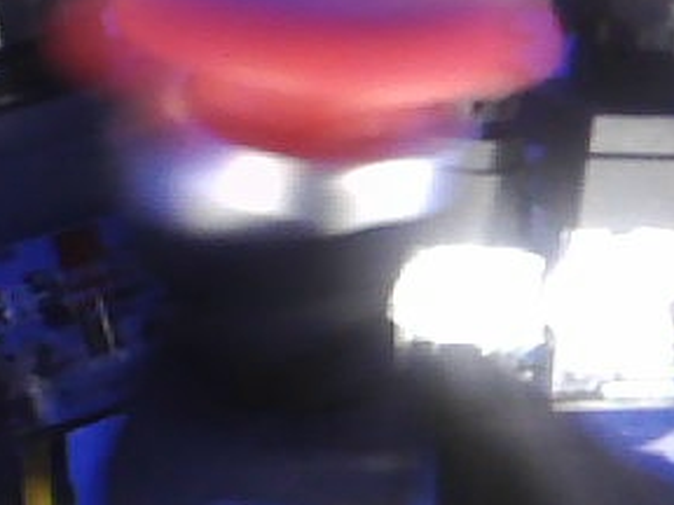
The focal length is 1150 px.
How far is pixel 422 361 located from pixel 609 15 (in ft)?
0.186

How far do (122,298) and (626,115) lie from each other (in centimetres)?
6.2

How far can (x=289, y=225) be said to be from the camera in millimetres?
87

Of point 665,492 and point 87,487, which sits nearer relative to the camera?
point 665,492

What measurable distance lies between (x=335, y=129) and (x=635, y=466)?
0.116 ft

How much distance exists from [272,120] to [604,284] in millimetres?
71

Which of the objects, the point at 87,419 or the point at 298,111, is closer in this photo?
the point at 298,111

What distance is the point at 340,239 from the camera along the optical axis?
89mm

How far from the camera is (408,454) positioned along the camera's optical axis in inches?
3.81

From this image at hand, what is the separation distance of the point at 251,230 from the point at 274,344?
12 millimetres

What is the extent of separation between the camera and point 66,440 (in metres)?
0.123

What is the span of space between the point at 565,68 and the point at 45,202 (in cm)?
7.2

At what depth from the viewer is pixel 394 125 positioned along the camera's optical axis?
0.285 feet

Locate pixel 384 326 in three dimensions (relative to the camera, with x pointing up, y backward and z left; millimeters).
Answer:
(-6, -97, -4)

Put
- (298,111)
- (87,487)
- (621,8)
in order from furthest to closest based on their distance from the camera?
(621,8) > (87,487) > (298,111)

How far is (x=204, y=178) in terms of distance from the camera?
86mm

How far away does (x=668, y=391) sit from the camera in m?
0.151

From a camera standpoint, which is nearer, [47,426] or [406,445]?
[406,445]

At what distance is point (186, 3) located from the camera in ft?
0.281

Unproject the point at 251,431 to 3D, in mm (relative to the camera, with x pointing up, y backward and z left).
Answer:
(-15, -95, 7)

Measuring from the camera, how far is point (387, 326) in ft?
0.319

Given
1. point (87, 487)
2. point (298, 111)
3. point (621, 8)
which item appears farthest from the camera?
point (621, 8)

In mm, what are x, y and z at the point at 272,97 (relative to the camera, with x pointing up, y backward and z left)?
(12, -86, 5)
